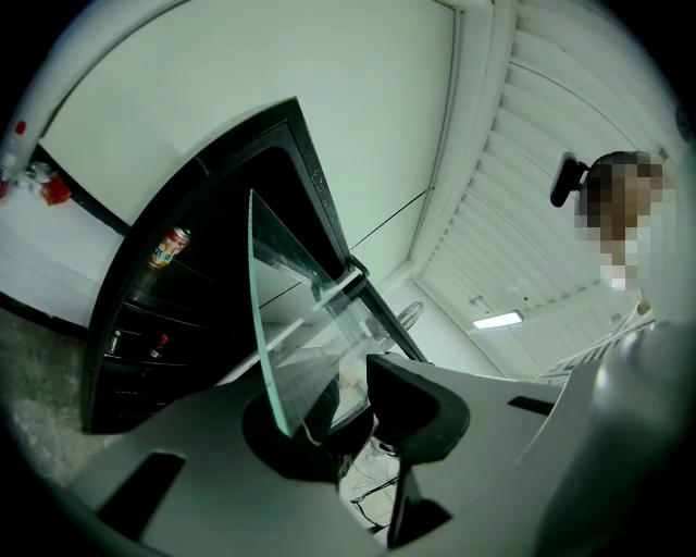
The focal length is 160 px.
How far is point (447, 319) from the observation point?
3.324 meters

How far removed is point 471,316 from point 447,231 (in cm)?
195.2

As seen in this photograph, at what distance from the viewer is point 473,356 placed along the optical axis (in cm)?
287.9

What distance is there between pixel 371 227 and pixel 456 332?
324.6 cm

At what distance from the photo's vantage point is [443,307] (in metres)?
3.341

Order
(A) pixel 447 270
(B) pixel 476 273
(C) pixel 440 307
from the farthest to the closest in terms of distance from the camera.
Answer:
(C) pixel 440 307 > (A) pixel 447 270 > (B) pixel 476 273

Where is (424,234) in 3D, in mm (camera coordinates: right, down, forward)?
(1139, -640, 2334)

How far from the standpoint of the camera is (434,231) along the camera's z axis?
7.198 ft

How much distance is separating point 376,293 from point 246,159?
35.8 centimetres

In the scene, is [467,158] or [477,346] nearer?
[467,158]

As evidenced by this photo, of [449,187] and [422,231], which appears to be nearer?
[449,187]

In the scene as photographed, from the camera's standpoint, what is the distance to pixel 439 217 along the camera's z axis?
6.321 ft

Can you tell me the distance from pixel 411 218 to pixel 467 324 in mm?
2794

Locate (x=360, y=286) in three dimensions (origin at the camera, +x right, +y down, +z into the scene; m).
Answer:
(0.025, 0.024, 0.382)

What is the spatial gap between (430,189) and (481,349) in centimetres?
353.7

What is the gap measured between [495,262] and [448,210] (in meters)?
0.973

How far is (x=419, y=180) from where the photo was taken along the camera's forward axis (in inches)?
53.97

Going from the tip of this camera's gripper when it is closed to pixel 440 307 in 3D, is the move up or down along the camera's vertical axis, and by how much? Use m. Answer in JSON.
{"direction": "down", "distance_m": 0.649}

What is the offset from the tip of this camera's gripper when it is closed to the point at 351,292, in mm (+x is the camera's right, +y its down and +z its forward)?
(-3, -17, 268)

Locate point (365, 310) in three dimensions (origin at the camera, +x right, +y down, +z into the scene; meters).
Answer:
(0.042, 0.091, 0.426)

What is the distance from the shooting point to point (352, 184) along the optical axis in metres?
0.938

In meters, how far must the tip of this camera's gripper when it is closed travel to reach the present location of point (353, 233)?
1.280

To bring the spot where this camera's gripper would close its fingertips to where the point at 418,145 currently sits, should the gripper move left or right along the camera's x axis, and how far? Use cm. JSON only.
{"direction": "right", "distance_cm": 51.6}

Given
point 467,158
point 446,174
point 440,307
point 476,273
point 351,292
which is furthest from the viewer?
point 440,307

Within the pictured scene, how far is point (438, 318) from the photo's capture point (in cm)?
335.2

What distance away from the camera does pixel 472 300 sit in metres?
2.230
